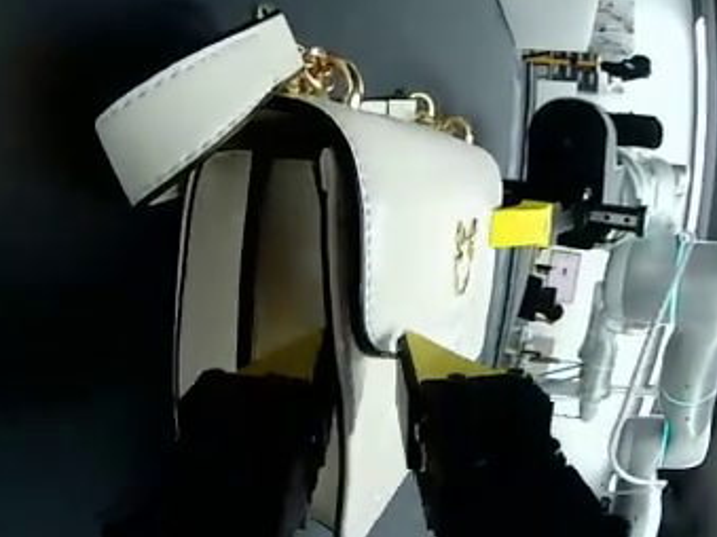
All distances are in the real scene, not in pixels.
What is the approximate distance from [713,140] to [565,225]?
5.282 metres

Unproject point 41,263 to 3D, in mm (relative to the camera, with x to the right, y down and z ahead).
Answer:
(-73, 3, 85)

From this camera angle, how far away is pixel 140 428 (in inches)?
4.81

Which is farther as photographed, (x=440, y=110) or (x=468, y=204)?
(x=440, y=110)

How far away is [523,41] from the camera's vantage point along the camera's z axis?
0.658 meters

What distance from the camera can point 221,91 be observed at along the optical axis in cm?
8.1

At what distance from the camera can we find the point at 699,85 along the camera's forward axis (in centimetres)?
375.3

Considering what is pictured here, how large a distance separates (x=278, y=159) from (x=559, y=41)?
72.2cm

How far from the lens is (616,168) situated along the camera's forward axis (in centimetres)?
32.9

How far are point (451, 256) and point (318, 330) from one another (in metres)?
0.076

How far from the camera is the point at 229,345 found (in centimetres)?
11.5

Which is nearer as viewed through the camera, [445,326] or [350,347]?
[350,347]

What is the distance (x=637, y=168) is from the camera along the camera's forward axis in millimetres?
366

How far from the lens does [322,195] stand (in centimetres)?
9.9

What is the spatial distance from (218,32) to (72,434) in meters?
0.127

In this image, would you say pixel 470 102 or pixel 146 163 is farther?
pixel 470 102

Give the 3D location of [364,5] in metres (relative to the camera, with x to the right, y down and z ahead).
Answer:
(0.003, -0.132, 0.198)
